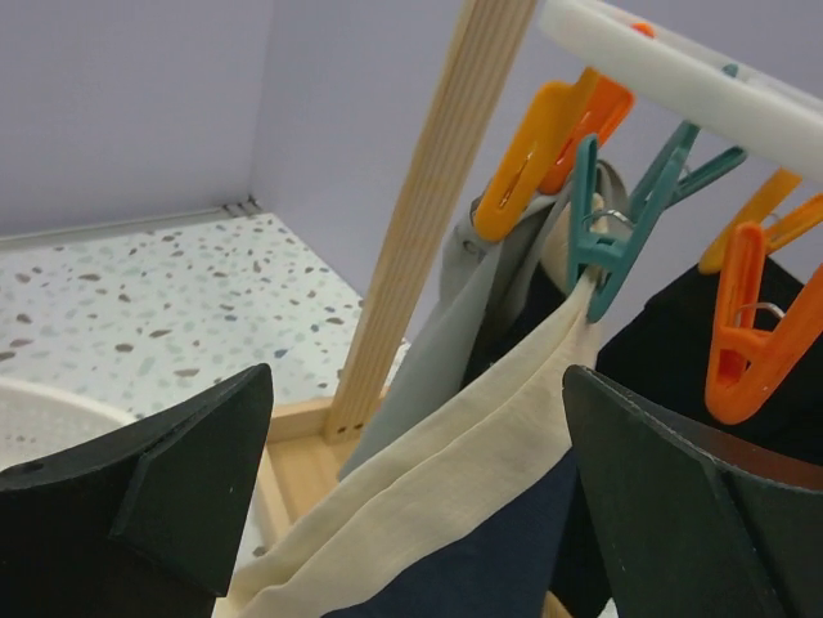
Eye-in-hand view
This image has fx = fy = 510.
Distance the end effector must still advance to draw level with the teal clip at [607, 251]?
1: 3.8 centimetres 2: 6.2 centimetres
1: 3.8 centimetres
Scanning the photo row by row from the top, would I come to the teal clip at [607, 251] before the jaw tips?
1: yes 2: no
1: yes
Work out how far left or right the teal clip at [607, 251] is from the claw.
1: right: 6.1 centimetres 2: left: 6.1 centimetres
1: right: 6.1 centimetres
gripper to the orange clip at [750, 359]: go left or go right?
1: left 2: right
2: right
